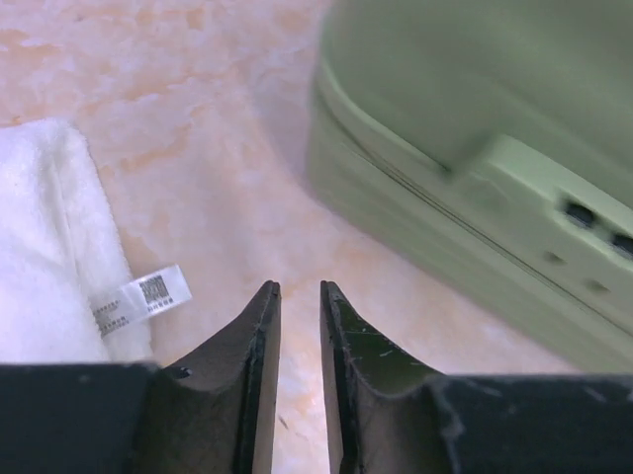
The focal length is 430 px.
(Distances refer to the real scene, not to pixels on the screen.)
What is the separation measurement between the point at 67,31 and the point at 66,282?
0.20 meters

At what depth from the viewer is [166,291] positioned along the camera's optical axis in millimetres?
271

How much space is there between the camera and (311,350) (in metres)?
0.28

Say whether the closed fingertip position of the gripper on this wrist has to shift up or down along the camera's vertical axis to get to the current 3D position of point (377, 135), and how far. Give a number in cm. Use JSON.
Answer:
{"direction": "up", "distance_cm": 5.9}

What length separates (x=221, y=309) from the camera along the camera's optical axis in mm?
278

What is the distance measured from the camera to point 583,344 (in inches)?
9.77

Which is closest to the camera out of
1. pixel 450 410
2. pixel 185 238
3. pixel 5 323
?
pixel 450 410

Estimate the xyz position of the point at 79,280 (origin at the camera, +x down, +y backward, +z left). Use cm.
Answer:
(2.7, -25.6, 14.6)

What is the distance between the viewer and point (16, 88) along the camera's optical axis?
0.29 m

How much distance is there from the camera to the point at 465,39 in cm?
11.7

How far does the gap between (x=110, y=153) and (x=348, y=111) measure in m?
0.20

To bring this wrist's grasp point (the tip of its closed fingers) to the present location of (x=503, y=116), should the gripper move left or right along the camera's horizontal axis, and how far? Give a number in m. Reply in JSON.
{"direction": "right", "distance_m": 0.063}

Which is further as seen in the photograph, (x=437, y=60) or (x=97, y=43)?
(x=97, y=43)

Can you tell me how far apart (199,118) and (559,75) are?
24.6 centimetres

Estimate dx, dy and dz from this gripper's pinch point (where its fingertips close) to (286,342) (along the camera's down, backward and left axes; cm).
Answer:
(5.0, -13.0, 1.4)

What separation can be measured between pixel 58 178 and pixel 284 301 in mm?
163

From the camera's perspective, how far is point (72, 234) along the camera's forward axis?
26.1 centimetres

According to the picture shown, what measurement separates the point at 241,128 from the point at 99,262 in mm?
132

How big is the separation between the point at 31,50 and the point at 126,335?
220 mm

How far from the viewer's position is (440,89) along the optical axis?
5.34 inches

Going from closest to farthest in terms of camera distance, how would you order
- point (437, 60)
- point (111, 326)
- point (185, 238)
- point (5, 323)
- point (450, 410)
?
1. point (450, 410)
2. point (437, 60)
3. point (5, 323)
4. point (111, 326)
5. point (185, 238)

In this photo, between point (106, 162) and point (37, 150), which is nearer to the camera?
point (37, 150)

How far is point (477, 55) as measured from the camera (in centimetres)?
11.9

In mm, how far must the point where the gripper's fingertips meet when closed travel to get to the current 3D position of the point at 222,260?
148

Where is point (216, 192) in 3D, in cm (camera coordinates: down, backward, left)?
(-3.1, -29.4, 7.0)

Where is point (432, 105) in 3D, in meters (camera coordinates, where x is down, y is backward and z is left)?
(-0.044, -0.142, -0.038)

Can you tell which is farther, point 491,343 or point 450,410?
point 491,343
